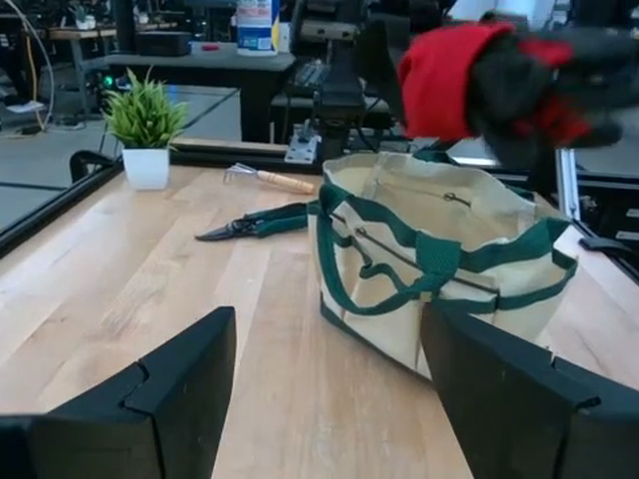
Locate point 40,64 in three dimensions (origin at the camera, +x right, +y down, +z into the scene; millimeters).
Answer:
(-2838, -1784, 4160)

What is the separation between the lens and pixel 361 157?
0.377 metres

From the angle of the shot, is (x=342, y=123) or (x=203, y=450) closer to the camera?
(x=203, y=450)

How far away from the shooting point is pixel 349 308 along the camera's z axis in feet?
1.103

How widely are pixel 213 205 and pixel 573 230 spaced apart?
0.513 metres

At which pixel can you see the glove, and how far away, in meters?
(462, 73), 0.262 meters

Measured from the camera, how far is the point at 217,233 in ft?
1.771

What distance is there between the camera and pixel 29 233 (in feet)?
1.657

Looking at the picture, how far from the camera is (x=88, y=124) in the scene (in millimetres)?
4274

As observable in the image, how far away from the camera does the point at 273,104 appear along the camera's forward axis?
106.3cm

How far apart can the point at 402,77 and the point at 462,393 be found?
0.263 metres

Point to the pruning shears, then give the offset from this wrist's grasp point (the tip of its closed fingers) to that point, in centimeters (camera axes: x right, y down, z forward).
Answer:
(256,224), offset (-8.4, -4.0, 44.8)

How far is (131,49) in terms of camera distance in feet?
3.510

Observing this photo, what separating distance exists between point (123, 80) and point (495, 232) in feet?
3.458

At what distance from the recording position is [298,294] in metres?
0.444

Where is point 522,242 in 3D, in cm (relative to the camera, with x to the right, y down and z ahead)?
(12.1, 0.2, 26.8)

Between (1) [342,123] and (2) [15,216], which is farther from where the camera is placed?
(2) [15,216]

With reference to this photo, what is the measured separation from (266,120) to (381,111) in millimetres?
286

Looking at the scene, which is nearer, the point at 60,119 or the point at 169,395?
the point at 169,395
